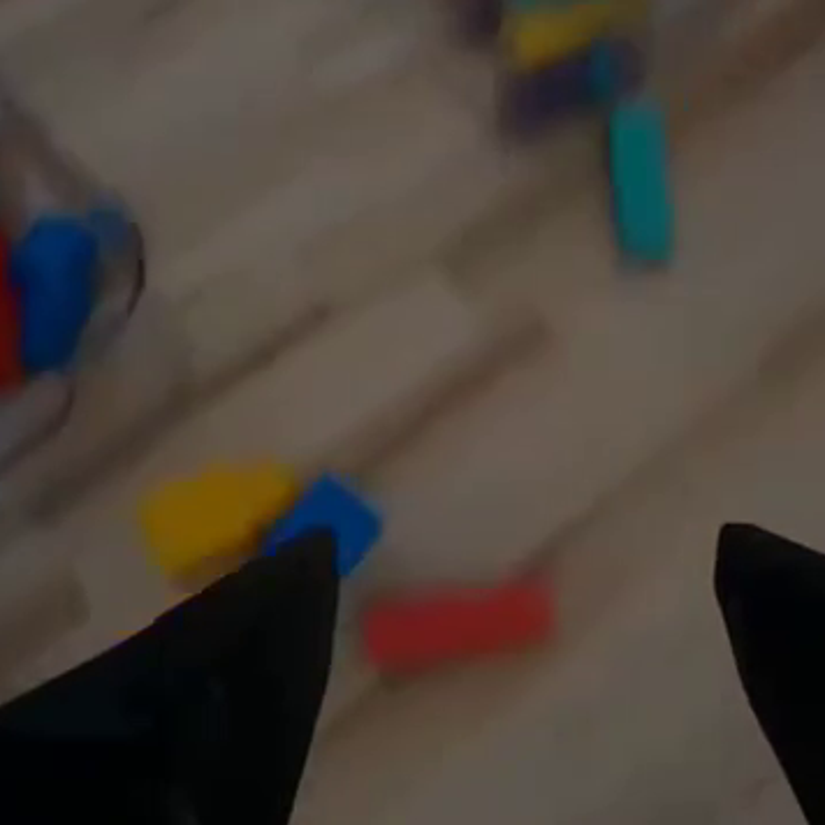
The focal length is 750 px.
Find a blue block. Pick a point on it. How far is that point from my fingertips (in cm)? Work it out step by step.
Where the fingertips would meet: pixel (535, 555), depth ≈ 11.0 cm
Blue block: pixel (638, 123), depth ≈ 36.6 cm
Forward = object depth - fingertip depth = 36.6 - 11.0 = 25.6 cm
Right of the fingertips ≈ 7.4 cm
Down from the fingertips ≈ -16.6 cm
Total distance = √(forward² + right² + down²) = √(25.6² + 7.4² + (-16.6)²) = 31.4 cm
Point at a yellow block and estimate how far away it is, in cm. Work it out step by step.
Location: (212, 510)
Edge pixels: (150, 544), (298, 492)
Size in the image = √((298 - 150)² + (544 - 492)²) = 157 px
Physical size ≈ 5.9 cm
Distance from the camera = focal length × physical size / size in the image = 750 × 5.9 / 157 = 28.2 cm
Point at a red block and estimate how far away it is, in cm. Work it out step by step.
Location: (427, 629)
Edge pixels: (364, 643), (553, 605)
Size in the image = √((553 - 364)² + (643 - 605)²) = 193 px
Physical size ≈ 7.8 cm
Distance from the camera = focal length × physical size / size in the image = 750 × 7.8 / 193 = 30.3 cm
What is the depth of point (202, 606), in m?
0.076
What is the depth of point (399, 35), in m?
0.378
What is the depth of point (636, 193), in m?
0.358
